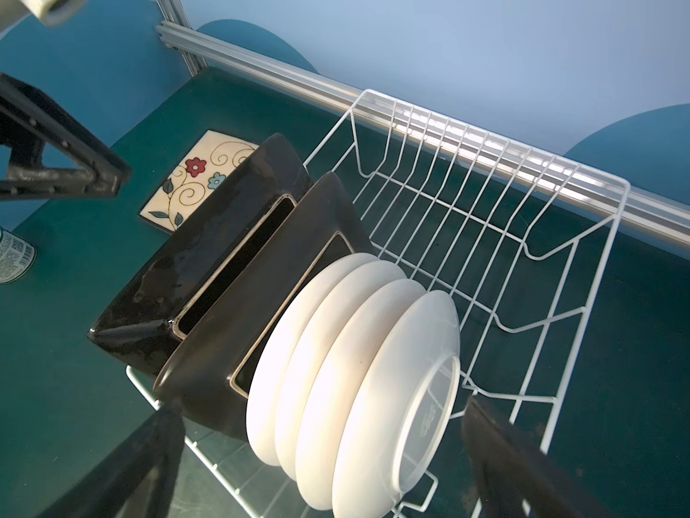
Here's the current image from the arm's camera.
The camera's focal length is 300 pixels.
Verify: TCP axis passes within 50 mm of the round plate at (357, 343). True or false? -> False
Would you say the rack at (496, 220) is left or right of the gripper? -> Right
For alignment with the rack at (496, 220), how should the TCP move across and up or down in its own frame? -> 26.5 cm to the right, 8.1 cm down
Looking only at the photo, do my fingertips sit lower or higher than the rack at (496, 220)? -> Lower
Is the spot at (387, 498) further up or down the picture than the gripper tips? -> Down
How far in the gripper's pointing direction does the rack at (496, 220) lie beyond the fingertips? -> About 33.5 cm
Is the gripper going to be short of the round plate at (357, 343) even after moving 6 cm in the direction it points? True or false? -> True
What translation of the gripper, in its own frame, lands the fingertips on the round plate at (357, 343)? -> 3.1 cm to the right, 6.7 cm down, 9.5 cm forward
